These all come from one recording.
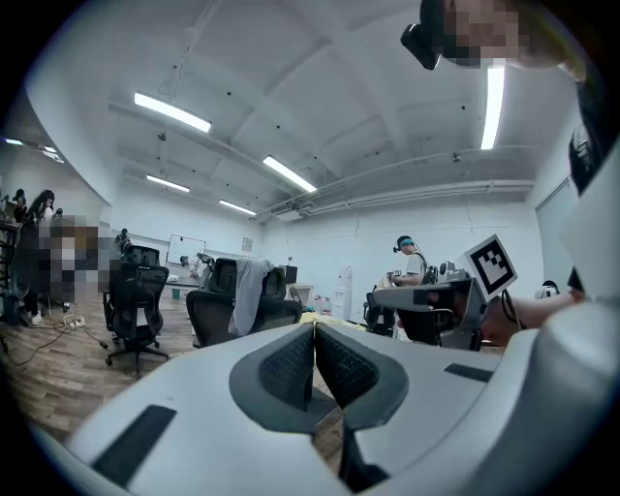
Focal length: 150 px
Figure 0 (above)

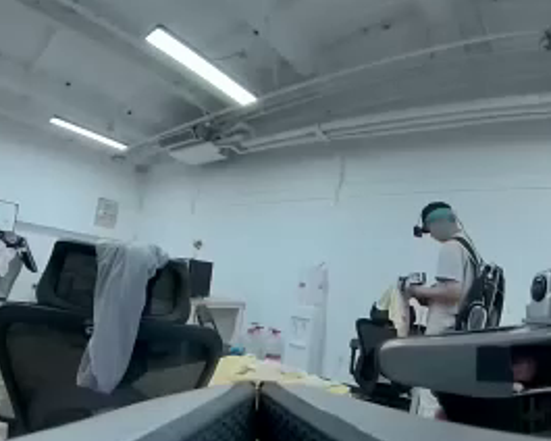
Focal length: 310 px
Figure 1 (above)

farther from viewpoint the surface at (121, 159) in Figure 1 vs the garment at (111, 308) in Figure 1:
surface at (121, 159) in Figure 1
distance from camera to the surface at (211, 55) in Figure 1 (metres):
3.4
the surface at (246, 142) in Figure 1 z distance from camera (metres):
4.0
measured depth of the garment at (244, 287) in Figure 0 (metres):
0.5
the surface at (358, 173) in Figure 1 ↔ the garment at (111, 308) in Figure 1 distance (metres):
3.5
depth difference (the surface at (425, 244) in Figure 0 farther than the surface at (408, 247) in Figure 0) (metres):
1.0
